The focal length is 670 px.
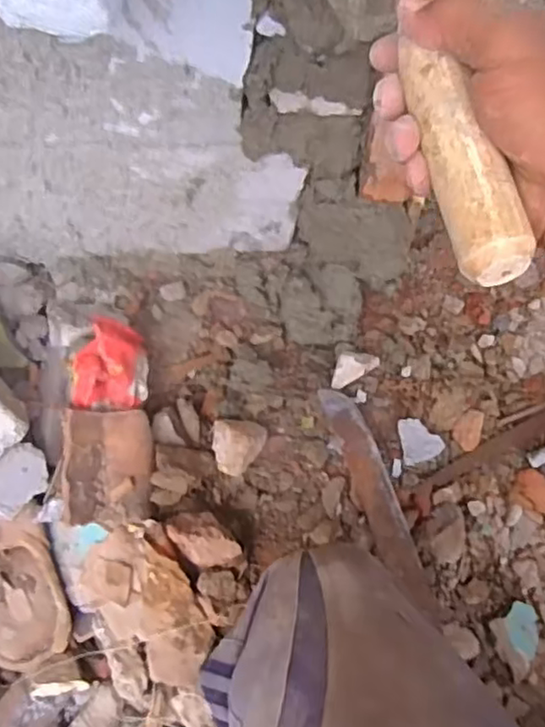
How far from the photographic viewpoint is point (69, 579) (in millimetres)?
692

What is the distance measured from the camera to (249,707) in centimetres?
47.4

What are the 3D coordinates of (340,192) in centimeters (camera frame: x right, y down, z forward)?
(6.8, -15.8, 64.3)

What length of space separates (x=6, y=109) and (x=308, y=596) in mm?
436

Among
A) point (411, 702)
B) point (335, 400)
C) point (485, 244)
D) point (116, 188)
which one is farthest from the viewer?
point (335, 400)

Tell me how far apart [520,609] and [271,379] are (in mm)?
362

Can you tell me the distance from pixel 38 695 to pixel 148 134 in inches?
21.14

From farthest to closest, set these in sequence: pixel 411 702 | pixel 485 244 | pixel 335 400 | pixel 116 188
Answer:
1. pixel 335 400
2. pixel 116 188
3. pixel 411 702
4. pixel 485 244

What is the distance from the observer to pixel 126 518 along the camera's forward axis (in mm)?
673

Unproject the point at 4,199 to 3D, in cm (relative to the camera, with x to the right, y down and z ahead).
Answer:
(-23.8, -14.5, 65.1)

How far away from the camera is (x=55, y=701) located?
0.667 metres

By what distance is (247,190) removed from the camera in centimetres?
65.2

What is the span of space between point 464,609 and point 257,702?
0.291 m

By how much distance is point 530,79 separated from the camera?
0.845ft

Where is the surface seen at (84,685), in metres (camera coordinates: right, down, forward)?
(-0.187, 0.328, 0.673)

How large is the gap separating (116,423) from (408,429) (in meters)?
0.302

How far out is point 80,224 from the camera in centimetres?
69.8

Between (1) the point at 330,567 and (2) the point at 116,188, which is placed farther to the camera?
(2) the point at 116,188

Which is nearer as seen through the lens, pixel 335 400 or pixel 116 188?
pixel 116 188

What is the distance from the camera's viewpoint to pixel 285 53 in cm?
49.1

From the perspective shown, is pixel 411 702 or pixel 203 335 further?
pixel 203 335

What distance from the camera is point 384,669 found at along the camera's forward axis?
465mm

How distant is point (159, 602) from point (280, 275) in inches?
14.54
